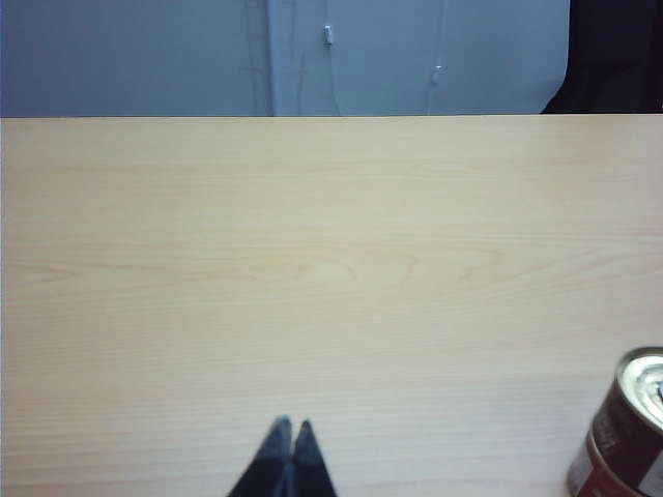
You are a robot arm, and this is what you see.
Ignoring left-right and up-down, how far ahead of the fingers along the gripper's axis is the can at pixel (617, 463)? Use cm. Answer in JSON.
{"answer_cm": 6.2}
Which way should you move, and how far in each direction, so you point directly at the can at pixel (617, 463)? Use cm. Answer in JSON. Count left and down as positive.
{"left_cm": -12.1, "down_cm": 8.9}
